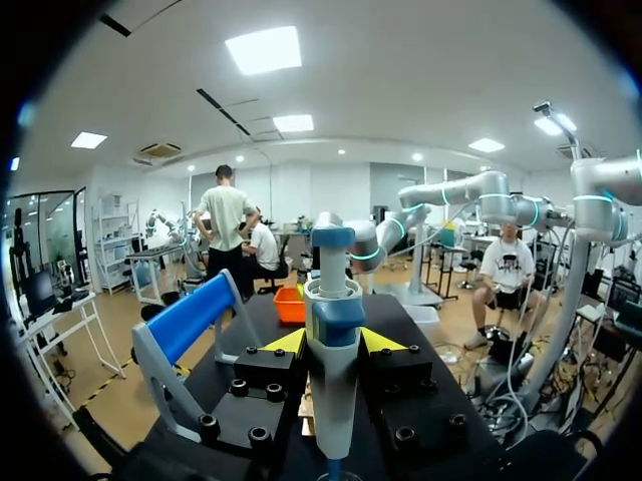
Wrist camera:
Of pixel x=428, y=149 and pixel x=247, y=189, the more remote from the camera is pixel x=247, y=189.
Out of pixel x=412, y=197 and pixel x=178, y=171, the one further from the camera is pixel x=178, y=171.
Depth-wise, of pixel x=179, y=372 and pixel x=185, y=196, the nearer is pixel x=179, y=372.
Pixel x=368, y=209 appears at a camera distance of 5.65 metres.
Between pixel x=179, y=372 and pixel x=185, y=196, the distance is 5.84 metres.
The vector from pixel x=412, y=197 to pixel x=178, y=171 has a length of 5.80 metres.
Measured point to point, pixel x=428, y=149 and pixel x=368, y=209 are 2.35 metres apart.
